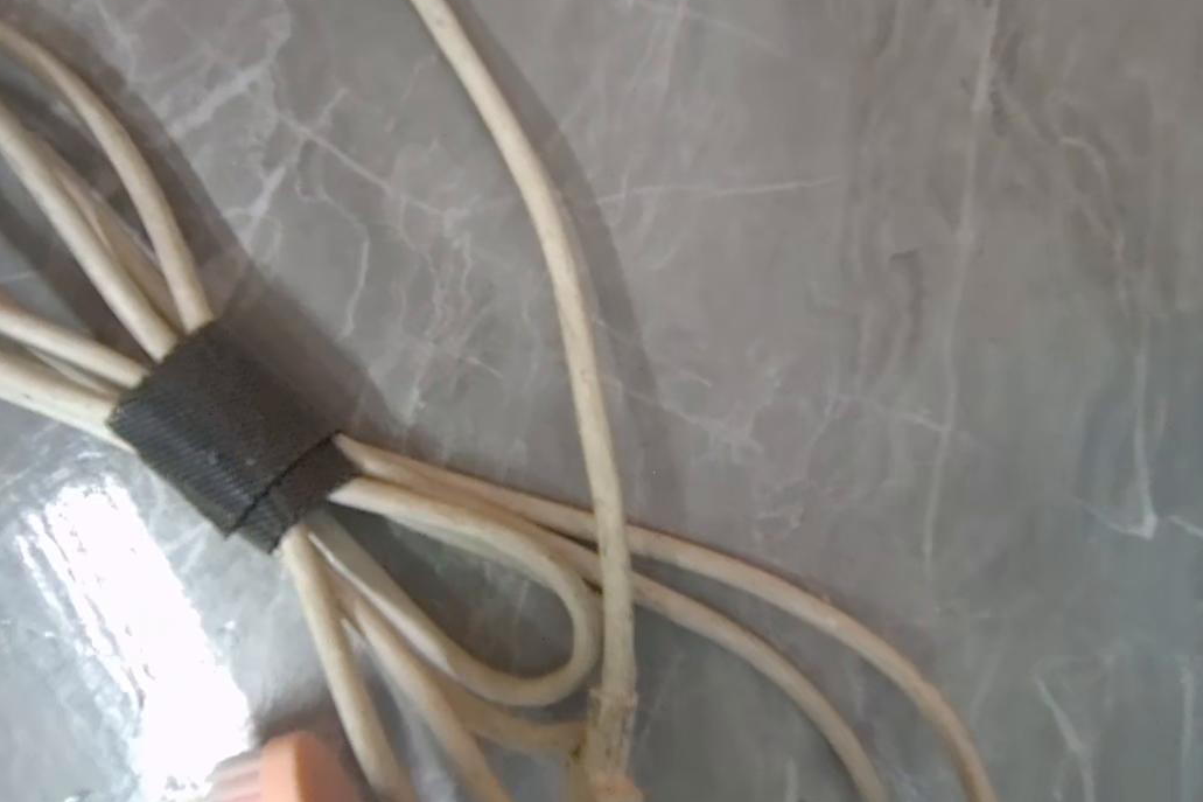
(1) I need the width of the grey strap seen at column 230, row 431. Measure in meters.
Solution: About 0.027 meters across.
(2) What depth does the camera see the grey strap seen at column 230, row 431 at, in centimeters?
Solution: 10.1 centimeters from the camera.
